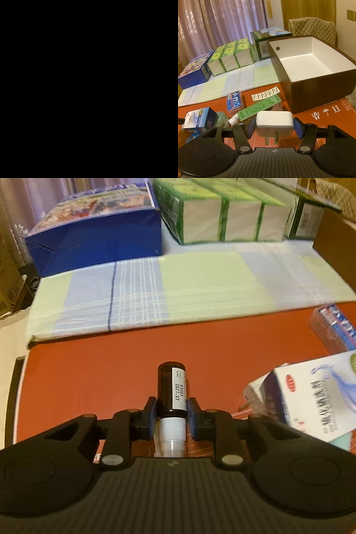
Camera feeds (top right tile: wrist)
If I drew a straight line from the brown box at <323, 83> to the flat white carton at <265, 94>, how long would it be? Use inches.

~6.4 in

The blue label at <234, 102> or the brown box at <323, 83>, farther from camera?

the blue label

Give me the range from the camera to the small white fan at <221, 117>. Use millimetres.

~276 mm

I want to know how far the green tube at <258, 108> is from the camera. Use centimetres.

~25.1 cm

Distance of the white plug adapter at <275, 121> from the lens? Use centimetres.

~12.0 cm

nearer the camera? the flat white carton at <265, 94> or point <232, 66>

the flat white carton at <265, 94>

